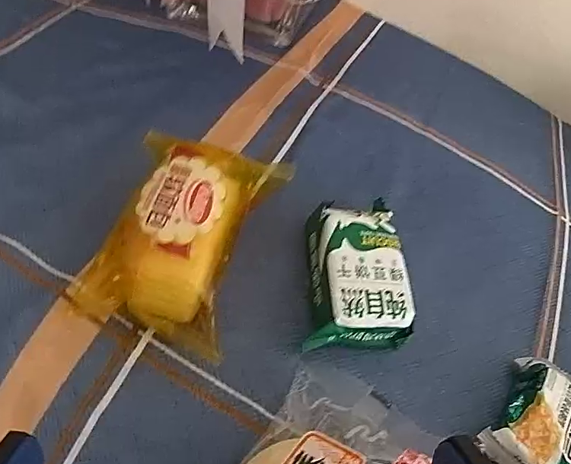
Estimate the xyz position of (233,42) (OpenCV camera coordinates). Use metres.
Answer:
(-0.030, -0.121, 0.279)

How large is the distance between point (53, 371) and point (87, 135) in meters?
0.14

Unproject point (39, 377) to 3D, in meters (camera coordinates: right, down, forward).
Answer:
(-0.104, 0.060, 0.171)

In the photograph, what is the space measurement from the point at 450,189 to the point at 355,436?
19.5 cm

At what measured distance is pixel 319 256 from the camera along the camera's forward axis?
0.22 metres

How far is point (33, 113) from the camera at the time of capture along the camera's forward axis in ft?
0.85

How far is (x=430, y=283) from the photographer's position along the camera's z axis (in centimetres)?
24.5

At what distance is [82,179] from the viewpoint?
9.30 inches

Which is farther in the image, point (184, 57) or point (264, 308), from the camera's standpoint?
point (184, 57)

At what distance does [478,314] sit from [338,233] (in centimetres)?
9.5

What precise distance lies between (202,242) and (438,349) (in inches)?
5.14

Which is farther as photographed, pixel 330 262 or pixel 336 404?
pixel 330 262

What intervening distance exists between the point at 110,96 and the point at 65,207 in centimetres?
9.5

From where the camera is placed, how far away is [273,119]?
0.962 feet

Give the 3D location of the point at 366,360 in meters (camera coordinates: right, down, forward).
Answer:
(0.039, 0.059, 0.211)

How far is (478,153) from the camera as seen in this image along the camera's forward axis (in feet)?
1.06

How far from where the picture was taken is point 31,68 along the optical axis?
0.29 metres

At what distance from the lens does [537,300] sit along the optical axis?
0.845 ft

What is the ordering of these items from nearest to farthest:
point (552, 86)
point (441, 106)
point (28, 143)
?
point (28, 143)
point (441, 106)
point (552, 86)

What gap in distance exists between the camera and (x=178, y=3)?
356 mm

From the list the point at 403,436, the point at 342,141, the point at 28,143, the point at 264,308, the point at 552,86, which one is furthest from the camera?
the point at 552,86

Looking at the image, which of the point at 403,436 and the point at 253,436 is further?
the point at 253,436

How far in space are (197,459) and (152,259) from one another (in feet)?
0.27
